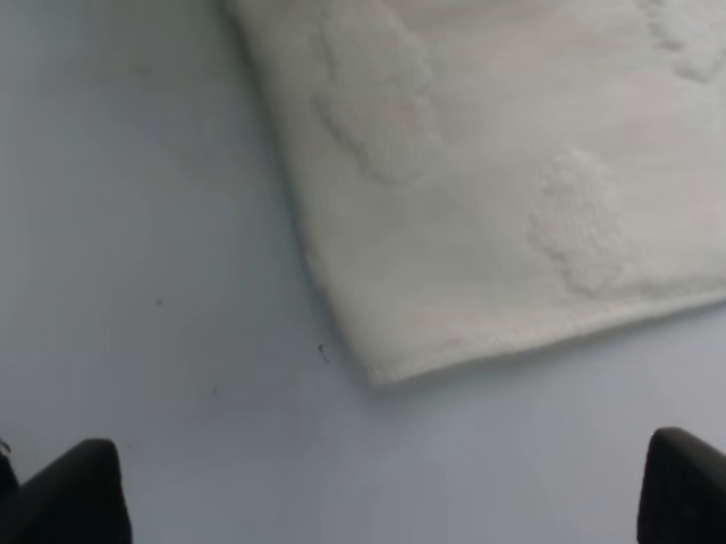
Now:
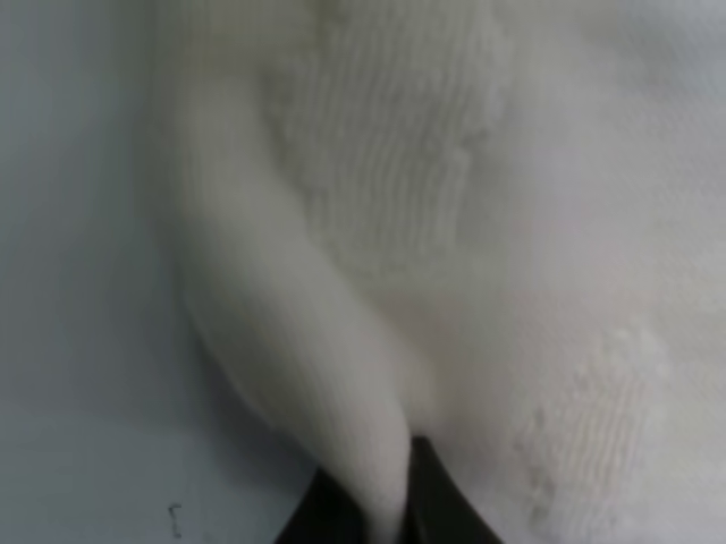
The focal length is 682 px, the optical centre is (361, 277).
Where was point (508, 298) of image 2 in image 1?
[439, 181]
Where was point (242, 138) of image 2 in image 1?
[281, 143]
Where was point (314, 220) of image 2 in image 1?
[327, 172]
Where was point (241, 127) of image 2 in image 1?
[279, 138]
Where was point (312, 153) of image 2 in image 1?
[316, 139]
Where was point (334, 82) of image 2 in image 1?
[314, 101]
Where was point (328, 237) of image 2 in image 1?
[336, 178]
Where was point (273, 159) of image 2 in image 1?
[299, 148]
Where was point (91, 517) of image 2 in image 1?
[269, 360]
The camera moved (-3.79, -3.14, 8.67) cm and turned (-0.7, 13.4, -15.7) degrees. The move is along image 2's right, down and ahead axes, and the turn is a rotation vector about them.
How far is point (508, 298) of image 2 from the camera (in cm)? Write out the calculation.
Match in image 1: (439, 181)
Lens distortion: small
Corrected for the turn = (439, 181) rotated by (0.7, -13.4, 15.7) degrees = (305, 176)
Parallax in x = 305 - 508 = -203 px
Pixels from centre = 305 - 361 = -56 px
Depth = (focal length × move right - pixels from centre × move ahead) / parallax = (682 × (-3.79) - (-56) × 8.67) / (-203) = (-2584.78 - (-485.52)) / (-203) = -2099.26 / (-203) = 10.3 cm
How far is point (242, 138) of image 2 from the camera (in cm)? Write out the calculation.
Match in image 1: (281, 143)
Lens distortion: small
Corrected for the turn = (281, 143) rotated by (0.7, -13.4, 15.7) degrees = (157, 87)
Parallax in x = 157 - 242 = -85 px
Pixels from centre = 157 - 361 = -204 px
Depth = (focal length × move right - pixels from centre × move ahead) / parallax = (682 × (-3.79) - (-204) × 8.67) / (-85) = (-2584.78 - (-1768.68)) / (-85) = -816.1 / (-85) = 9.6 cm
